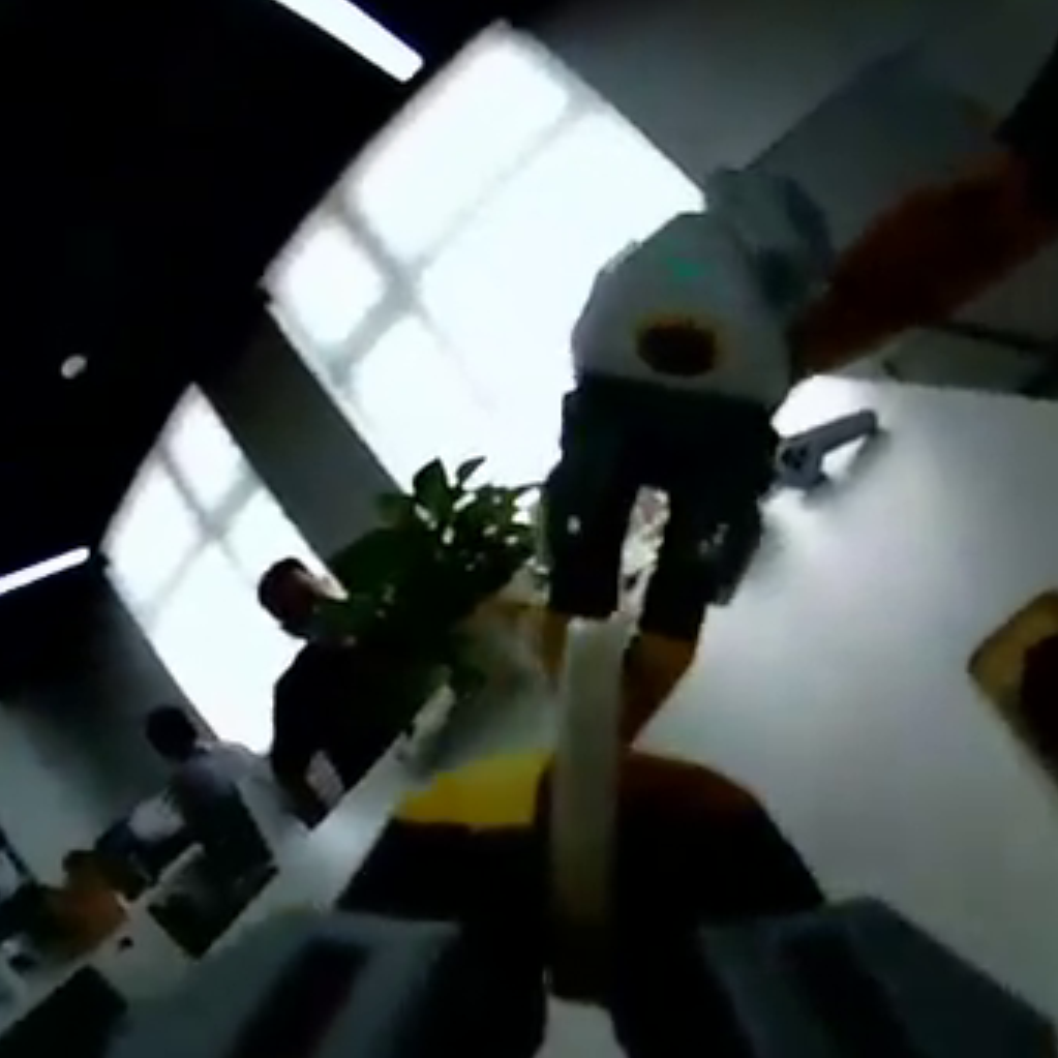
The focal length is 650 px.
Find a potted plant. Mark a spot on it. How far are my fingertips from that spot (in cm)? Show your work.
Where the fingertips would meet: pixel (569, 716), depth ≈ 12.4 cm
Potted plant: pixel (454, 538), depth ≈ 97.0 cm
Forward = object depth - fingertip depth = 97.0 - 12.4 = 84.6 cm
Right of the fingertips ≈ -19.1 cm
Down from the fingertips ≈ 5.9 cm
Straight-line distance = √(forward² + right² + down²) = √(84.6² + (-19.1)² + 5.9²) = 86.9 cm
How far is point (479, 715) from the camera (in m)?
0.944
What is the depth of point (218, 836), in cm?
193.7
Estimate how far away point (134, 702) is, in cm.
358.6
